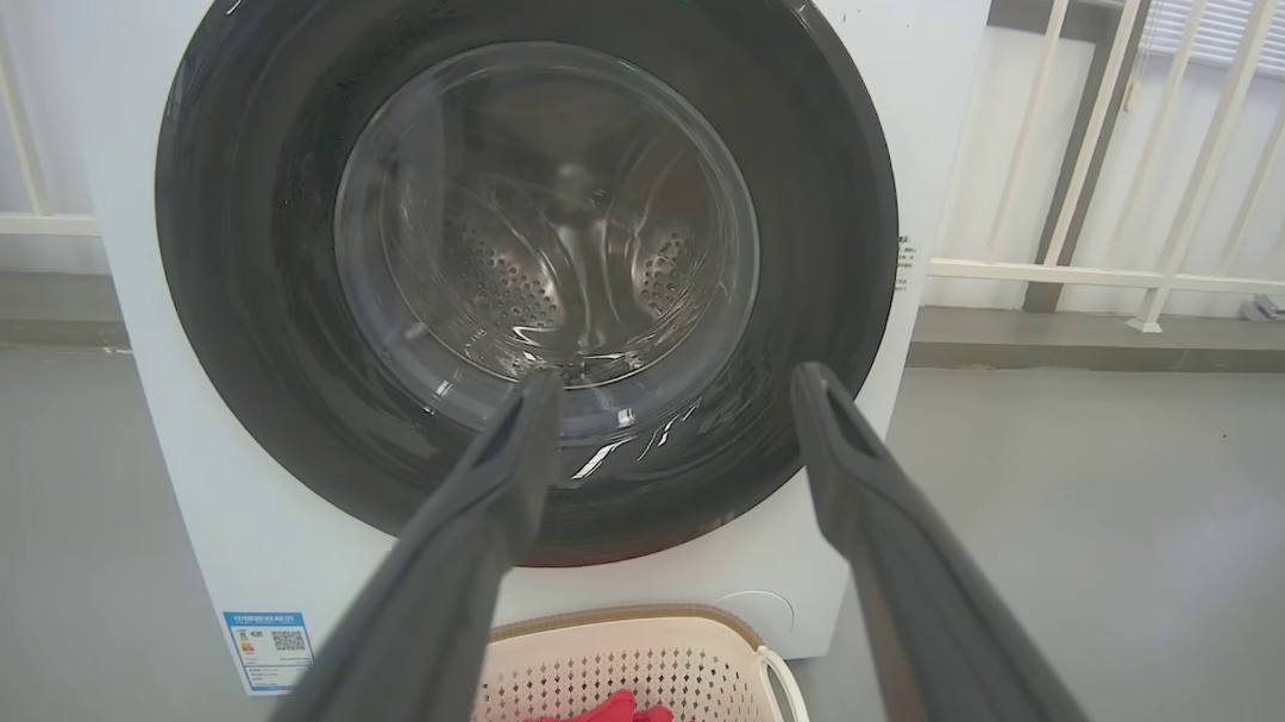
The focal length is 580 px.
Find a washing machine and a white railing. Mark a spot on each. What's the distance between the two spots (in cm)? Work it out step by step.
Washing machine: pixel (519, 117), depth ≈ 40.3 cm
White railing: pixel (1158, 280), depth ≈ 163.1 cm
Gap across the image ≈ 144.0 cm
Depth gap = 163.1 - 40.3 = 122.8 cm
Distance = sqrt(gap across the image^2 + depth gap^2) = sqrt(144.0^2 + 122.8^2) = 189.3 cm
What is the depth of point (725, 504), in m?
0.478
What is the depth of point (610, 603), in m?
0.560
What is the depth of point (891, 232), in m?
0.403
